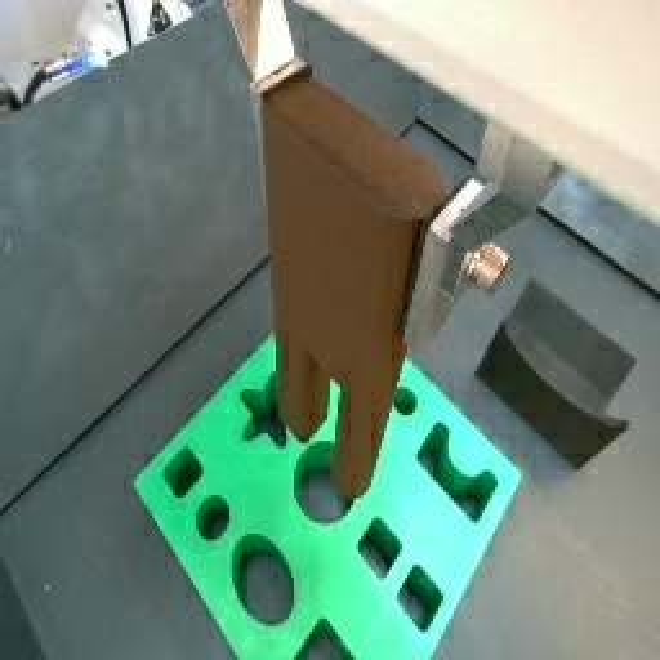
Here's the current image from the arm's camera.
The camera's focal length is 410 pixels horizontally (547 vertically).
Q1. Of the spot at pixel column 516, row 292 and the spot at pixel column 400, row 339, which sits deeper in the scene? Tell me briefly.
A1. I think the spot at pixel column 516, row 292.

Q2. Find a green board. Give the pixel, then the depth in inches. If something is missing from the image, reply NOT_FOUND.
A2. column 176, row 478, 14 inches

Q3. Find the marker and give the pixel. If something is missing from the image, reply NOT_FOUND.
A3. NOT_FOUND

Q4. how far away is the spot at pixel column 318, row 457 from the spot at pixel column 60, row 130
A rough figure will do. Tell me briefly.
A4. Looks like 13 inches.

